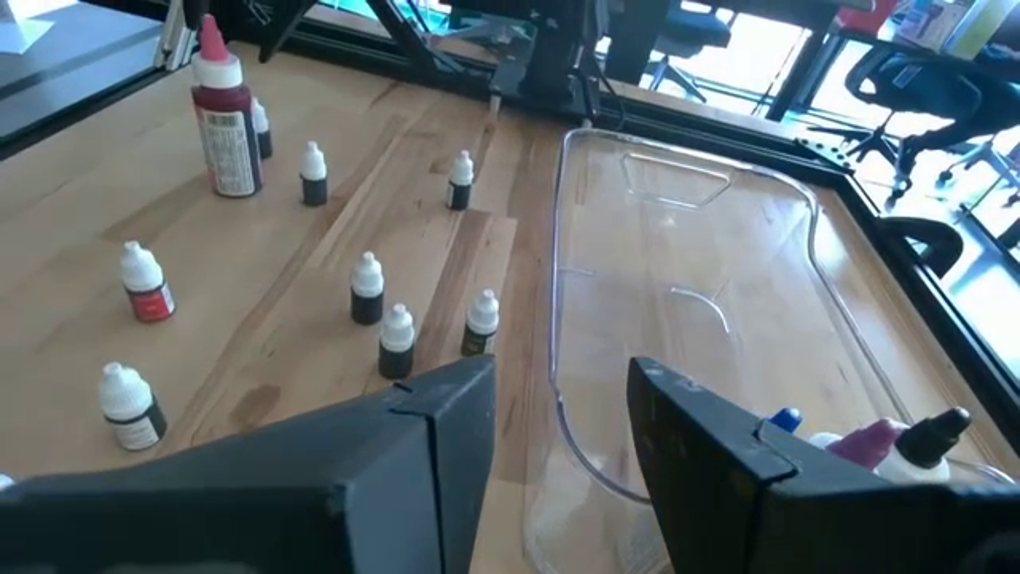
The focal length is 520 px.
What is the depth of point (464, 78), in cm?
58.2
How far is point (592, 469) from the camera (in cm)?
27.6
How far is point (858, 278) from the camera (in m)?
0.474
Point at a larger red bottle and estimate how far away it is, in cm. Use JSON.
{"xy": [220, 94], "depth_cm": 32.8}
